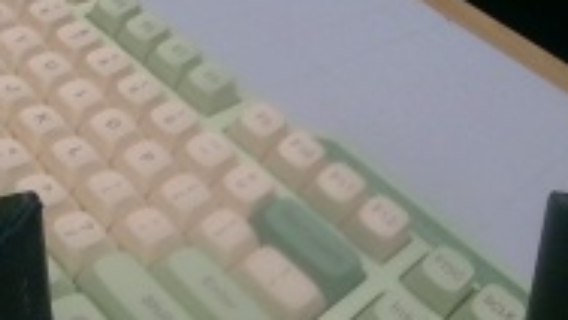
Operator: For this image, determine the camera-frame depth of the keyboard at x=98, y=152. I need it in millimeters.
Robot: approx. 219 mm
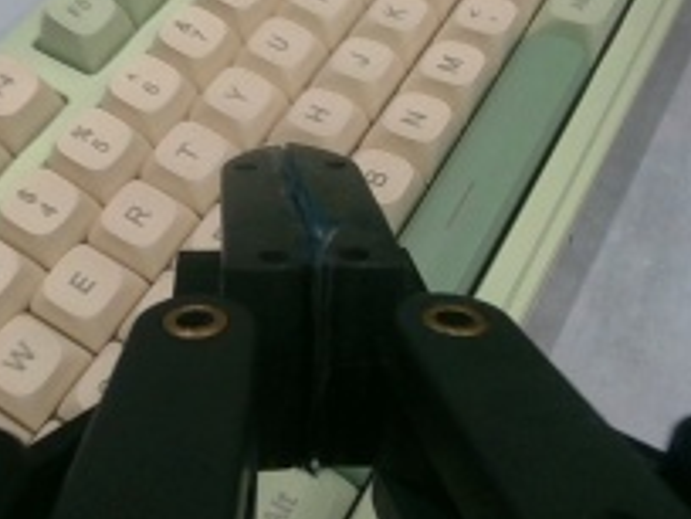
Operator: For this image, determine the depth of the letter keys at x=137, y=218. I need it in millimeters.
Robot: approx. 149 mm
